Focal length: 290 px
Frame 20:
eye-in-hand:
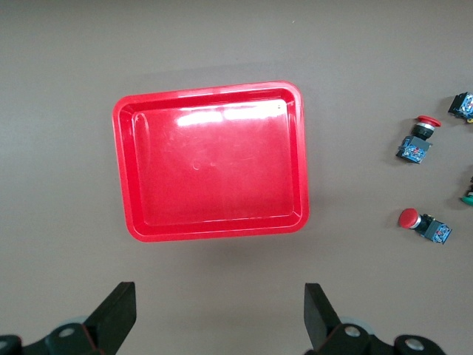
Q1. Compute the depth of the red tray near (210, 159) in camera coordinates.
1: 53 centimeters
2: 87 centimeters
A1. 1

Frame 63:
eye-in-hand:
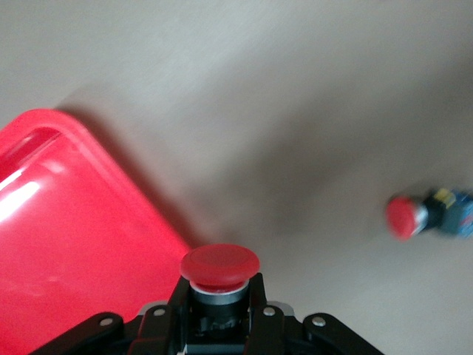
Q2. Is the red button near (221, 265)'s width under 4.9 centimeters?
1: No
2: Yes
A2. 2

